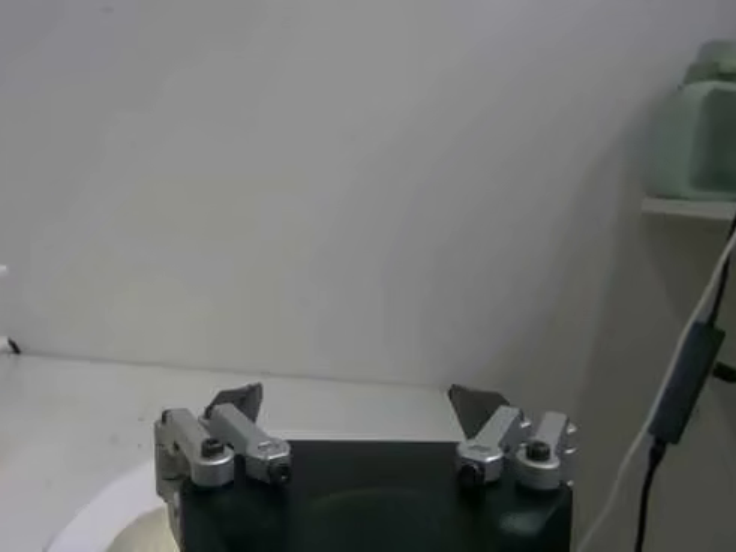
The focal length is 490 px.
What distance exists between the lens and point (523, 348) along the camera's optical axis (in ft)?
2.18

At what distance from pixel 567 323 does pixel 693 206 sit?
19.4 centimetres

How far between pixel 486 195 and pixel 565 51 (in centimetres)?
18.5

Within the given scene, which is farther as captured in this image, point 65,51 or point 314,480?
point 65,51

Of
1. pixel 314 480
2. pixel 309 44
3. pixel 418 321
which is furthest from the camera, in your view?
pixel 418 321

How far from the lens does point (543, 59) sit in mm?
587

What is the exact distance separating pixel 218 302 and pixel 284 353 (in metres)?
0.11

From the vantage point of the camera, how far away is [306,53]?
58.0 cm

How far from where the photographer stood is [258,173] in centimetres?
61.2

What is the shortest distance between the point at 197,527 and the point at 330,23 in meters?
0.57

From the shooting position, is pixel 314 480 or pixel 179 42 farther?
pixel 179 42

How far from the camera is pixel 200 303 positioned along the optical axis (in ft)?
2.11

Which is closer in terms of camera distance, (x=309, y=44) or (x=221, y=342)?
(x=309, y=44)

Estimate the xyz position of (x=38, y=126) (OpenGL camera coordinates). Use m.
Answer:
(-0.425, 0.192, -0.601)

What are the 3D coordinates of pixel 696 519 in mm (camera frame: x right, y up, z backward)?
(464, -345, -721)

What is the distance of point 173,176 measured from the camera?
0.61m

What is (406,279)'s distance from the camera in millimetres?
641

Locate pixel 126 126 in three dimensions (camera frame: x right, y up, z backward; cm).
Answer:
(-30.6, 18.9, -60.1)

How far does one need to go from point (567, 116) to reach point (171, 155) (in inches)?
19.24

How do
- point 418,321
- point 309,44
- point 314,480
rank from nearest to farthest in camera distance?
point 314,480 < point 309,44 < point 418,321

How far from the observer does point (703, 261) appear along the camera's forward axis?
2.112 feet

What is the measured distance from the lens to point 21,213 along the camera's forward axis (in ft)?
2.05

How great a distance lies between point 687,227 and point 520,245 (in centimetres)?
20.5
